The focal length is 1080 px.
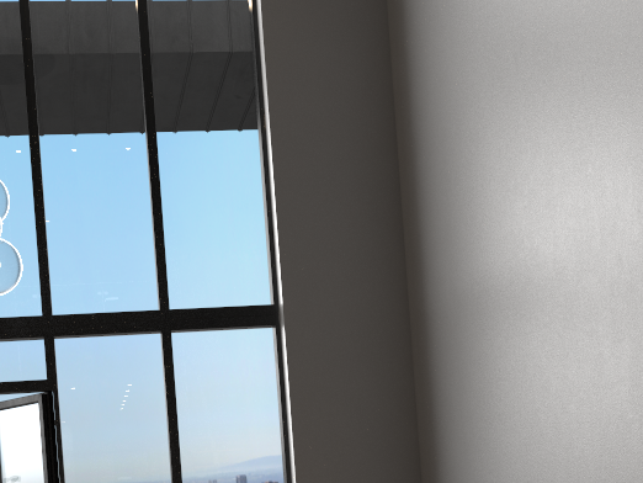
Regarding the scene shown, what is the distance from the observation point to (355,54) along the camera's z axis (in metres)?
8.60

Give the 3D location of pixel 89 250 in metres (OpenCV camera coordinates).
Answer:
(-1.72, 0.06, 8.10)

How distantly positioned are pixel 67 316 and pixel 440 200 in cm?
277

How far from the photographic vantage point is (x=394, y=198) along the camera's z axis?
27.6 ft

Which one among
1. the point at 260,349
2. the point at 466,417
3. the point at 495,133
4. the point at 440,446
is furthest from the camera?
the point at 260,349

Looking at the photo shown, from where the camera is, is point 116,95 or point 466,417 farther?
point 116,95

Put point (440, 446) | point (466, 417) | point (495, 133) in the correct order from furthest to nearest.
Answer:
point (440, 446) → point (466, 417) → point (495, 133)

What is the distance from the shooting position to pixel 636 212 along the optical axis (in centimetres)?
500

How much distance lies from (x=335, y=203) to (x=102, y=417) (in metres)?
2.34

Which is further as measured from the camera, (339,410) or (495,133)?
(339,410)

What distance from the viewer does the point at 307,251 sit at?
8.17 meters

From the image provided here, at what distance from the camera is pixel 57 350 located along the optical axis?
7875 mm

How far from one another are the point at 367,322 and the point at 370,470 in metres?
1.10

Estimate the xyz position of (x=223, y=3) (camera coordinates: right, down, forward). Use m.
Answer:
(-0.75, -1.75, 8.76)

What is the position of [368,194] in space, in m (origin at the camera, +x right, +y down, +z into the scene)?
(0.35, -0.33, 8.37)

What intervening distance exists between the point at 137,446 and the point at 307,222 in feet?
6.83

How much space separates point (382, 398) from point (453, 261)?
1316mm

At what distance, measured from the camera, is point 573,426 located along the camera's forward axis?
5.53 metres

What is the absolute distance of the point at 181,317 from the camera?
8.02 meters

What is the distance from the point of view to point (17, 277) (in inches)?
175

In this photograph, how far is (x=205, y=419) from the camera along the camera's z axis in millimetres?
7989

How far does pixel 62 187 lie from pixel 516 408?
384cm

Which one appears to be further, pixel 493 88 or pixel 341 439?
pixel 341 439
